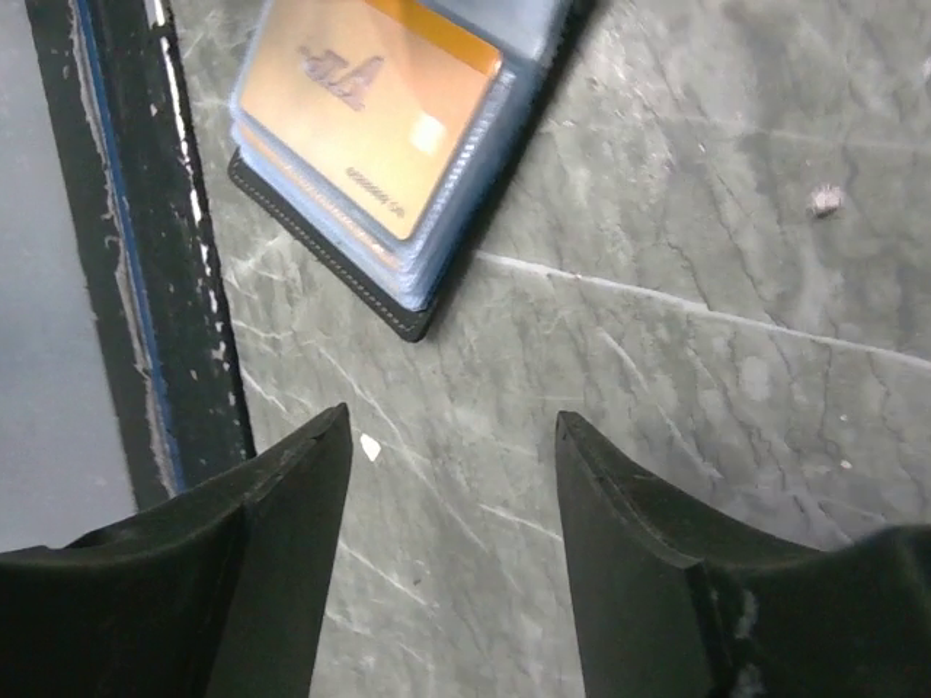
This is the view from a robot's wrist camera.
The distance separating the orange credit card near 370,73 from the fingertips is 99 mm.
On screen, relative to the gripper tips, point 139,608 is lower.
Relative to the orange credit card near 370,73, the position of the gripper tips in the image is lower.
